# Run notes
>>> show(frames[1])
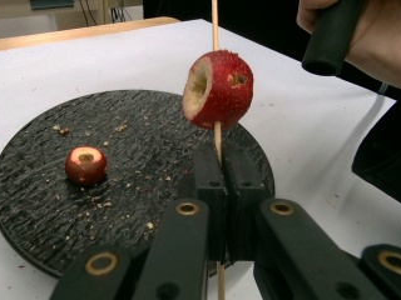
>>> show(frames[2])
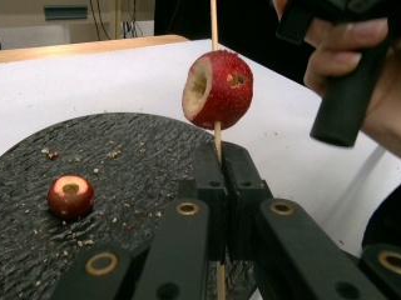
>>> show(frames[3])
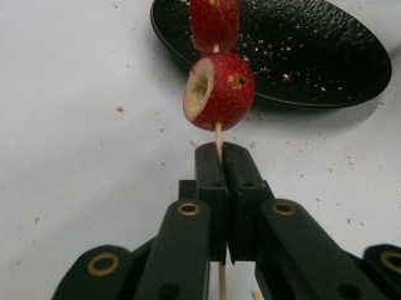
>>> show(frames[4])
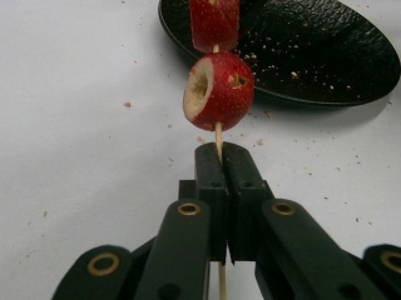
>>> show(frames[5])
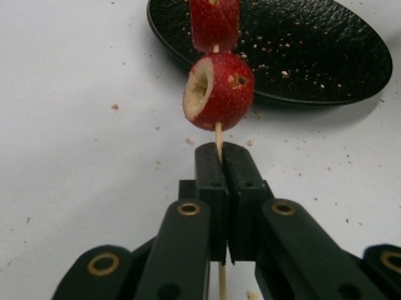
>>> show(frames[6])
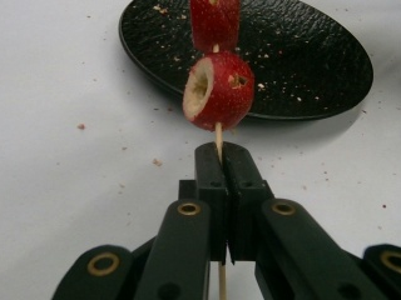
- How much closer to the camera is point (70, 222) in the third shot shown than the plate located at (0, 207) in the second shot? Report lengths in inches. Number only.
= 1.7
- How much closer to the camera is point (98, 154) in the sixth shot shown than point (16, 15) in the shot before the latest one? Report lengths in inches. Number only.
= 2.5
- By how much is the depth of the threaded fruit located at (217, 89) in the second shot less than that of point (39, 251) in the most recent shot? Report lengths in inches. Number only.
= 1.4
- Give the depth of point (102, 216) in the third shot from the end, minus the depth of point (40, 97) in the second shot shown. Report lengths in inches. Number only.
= -7.0
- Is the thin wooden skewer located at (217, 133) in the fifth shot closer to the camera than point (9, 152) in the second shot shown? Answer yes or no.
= Yes
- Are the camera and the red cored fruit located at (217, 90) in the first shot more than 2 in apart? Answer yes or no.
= Yes
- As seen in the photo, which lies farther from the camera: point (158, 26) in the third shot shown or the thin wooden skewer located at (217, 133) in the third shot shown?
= point (158, 26) in the third shot shown
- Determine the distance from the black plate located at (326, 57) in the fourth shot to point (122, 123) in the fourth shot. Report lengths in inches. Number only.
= 7.4
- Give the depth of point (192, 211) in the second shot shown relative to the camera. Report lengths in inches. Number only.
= 2.8
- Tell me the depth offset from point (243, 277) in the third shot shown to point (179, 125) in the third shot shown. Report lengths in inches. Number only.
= 2.3
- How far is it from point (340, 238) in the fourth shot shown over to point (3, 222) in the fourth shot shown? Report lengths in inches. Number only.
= 6.5
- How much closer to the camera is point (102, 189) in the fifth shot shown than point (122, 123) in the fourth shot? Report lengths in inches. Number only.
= 1.1
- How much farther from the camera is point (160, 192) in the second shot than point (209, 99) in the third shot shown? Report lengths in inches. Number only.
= 5.3
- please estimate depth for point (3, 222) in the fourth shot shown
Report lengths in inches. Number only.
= 4.7
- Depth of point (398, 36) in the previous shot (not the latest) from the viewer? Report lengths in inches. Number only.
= 12.3
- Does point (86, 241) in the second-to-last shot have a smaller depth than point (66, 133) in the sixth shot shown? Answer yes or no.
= Yes
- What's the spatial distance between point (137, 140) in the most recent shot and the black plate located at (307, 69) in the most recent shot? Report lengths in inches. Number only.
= 6.1
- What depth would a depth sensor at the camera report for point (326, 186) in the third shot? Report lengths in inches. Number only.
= 6.6
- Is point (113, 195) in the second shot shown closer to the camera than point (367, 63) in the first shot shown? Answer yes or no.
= No
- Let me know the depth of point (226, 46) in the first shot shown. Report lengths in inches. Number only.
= 19.7
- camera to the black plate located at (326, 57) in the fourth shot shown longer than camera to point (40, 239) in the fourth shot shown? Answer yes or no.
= Yes
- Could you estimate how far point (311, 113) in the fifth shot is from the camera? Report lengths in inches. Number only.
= 8.0
